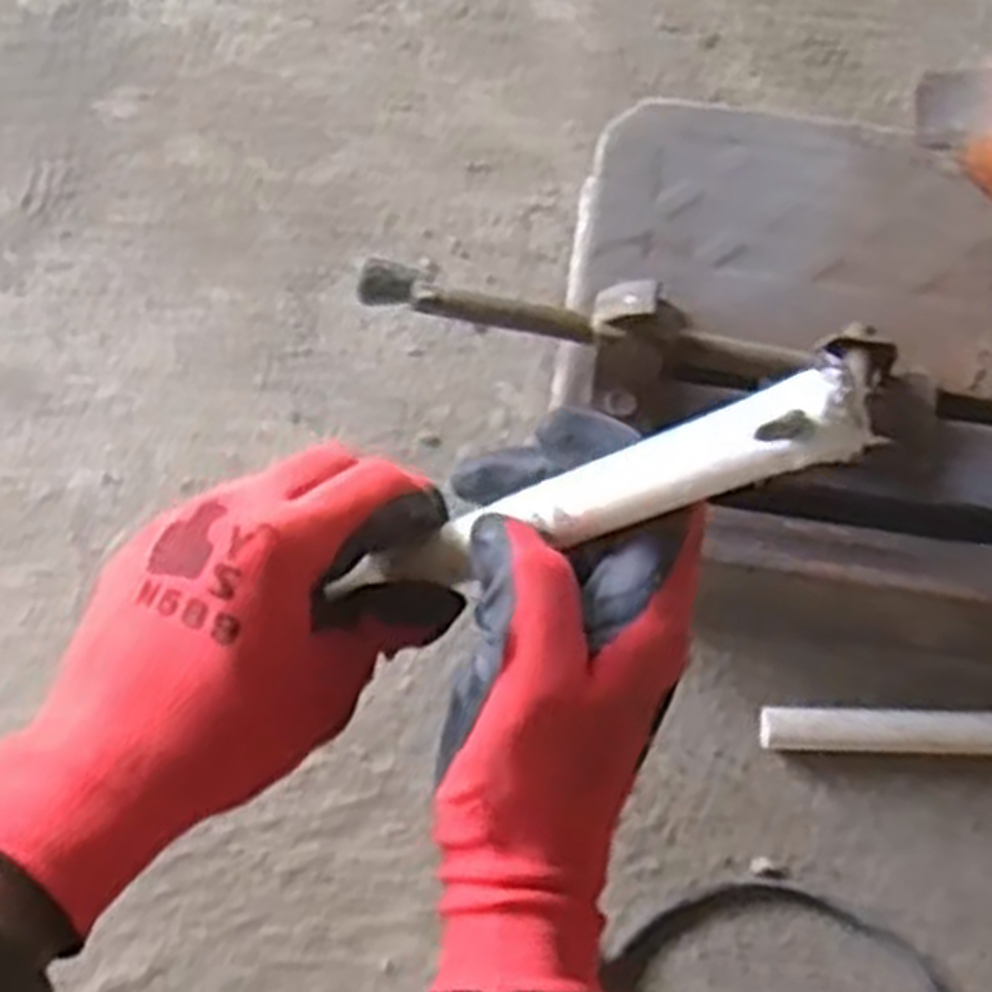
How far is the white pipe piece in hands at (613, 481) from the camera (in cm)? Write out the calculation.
Endpoints: (334, 595), (892, 347)
Physical size ≈ 18.2 cm
Size in pixels = sqrt((892 - 334)^2 + (595 - 347)^2) = 611 px
Focal length ≈ 1330 px
Distance = focal length * physical size / size in pixels = 1330 * 18.2 / 611 = 39.6 cm
